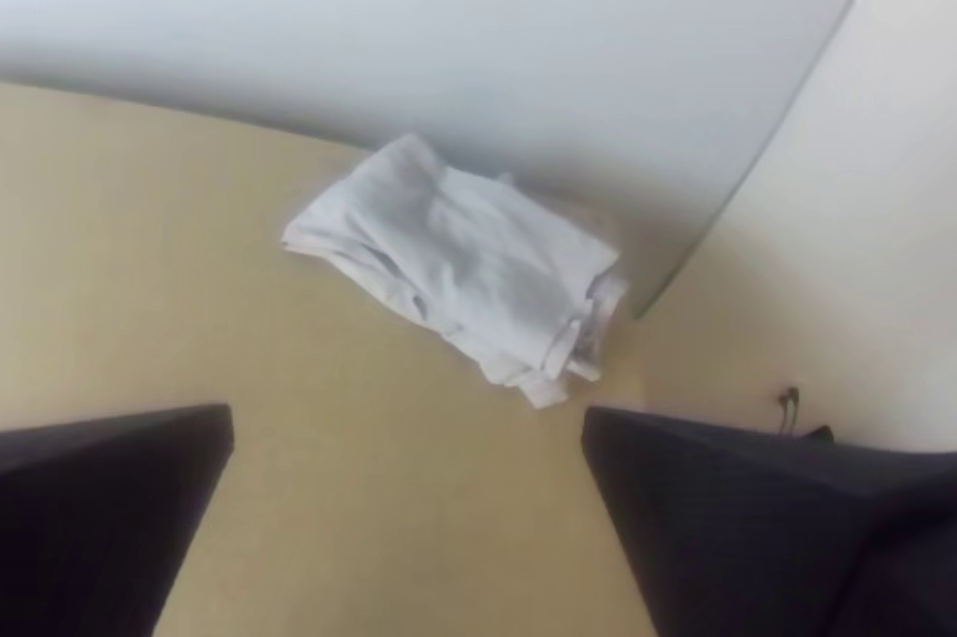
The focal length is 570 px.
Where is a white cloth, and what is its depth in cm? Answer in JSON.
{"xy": [486, 268], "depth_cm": 46.9}
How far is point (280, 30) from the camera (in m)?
0.704
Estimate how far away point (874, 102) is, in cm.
54.4
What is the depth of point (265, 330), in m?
0.440
